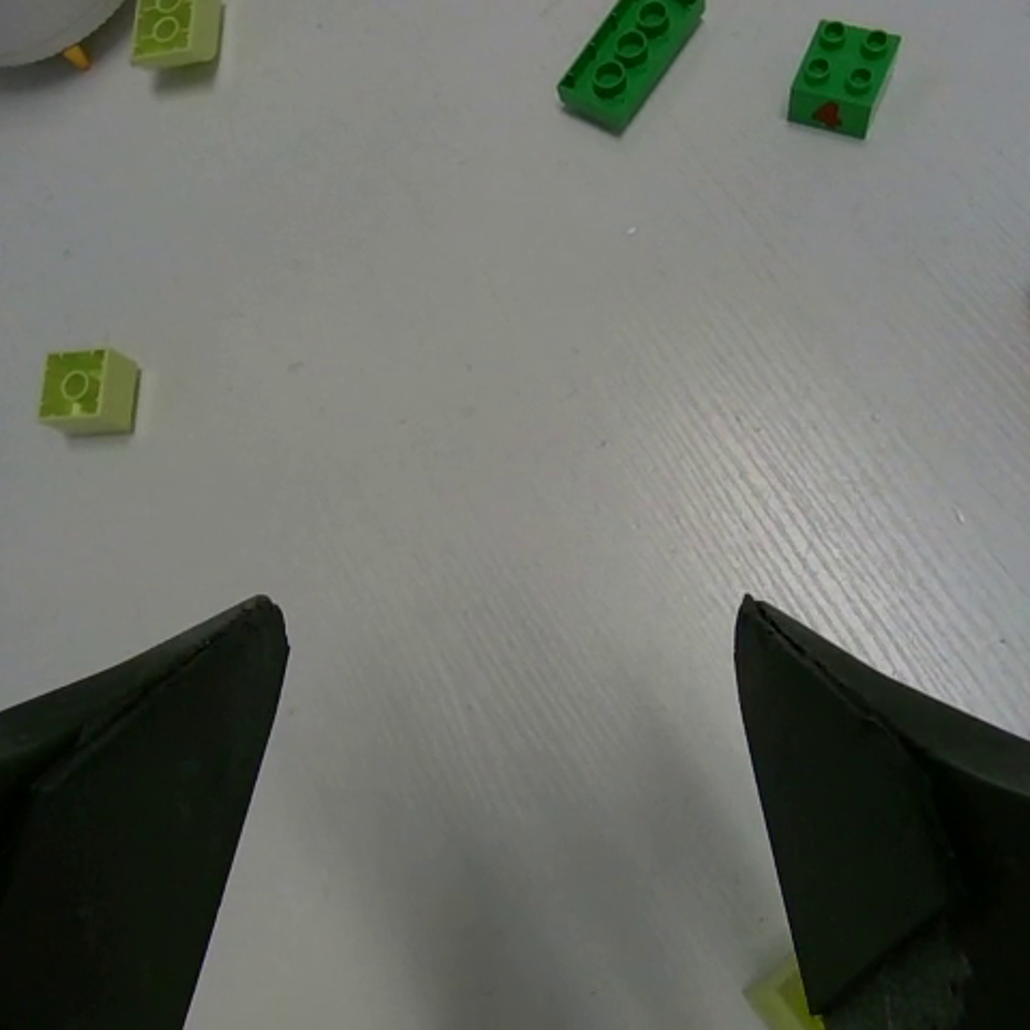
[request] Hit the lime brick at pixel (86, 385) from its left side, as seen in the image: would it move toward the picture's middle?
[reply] yes
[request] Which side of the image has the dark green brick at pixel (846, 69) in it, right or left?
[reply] right
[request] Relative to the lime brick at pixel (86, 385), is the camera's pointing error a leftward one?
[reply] no
